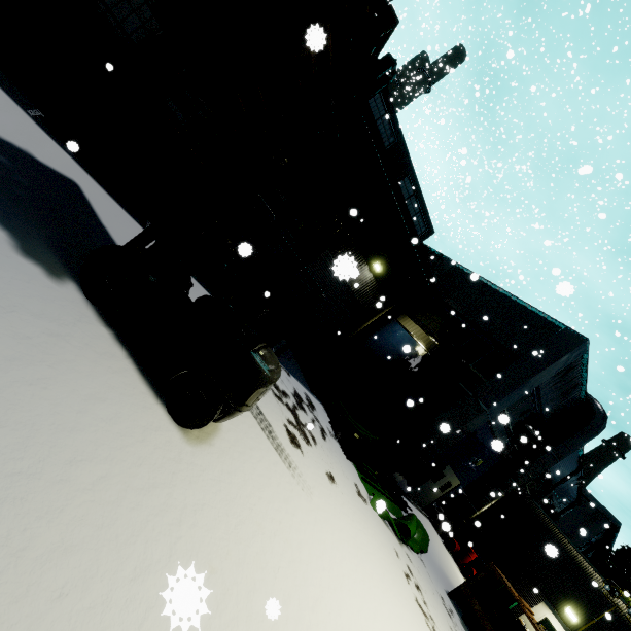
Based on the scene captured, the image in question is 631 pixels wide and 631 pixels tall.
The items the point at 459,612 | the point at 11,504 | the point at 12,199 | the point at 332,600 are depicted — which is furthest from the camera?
the point at 459,612

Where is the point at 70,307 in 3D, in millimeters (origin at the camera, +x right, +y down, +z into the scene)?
(-2537, -84, 3404)

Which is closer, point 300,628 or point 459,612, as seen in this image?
point 300,628

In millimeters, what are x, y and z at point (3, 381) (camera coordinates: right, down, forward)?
(-2182, 463, 2299)

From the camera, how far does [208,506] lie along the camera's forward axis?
10.9 feet

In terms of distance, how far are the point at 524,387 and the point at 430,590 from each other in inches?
342

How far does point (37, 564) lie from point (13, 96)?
7.16 meters

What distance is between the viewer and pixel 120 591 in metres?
2.13

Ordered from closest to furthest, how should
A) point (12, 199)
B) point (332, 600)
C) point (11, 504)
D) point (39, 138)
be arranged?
point (11, 504) < point (12, 199) < point (332, 600) < point (39, 138)

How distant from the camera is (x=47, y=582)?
1810mm

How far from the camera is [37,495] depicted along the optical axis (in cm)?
204

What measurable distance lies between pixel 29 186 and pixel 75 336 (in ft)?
7.94

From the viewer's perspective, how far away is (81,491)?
7.51 feet

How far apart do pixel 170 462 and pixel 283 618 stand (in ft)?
6.30

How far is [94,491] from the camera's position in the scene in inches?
93.6

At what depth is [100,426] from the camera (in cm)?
278

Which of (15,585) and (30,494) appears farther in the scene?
(30,494)

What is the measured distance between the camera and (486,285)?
17.9m

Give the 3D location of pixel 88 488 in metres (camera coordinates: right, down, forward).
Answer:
(-1.62, 1.24, 2.35)

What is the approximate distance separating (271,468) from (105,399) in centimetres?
292

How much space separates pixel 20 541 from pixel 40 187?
4.41 metres

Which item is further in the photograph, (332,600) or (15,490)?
(332,600)

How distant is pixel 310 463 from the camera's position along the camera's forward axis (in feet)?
22.5
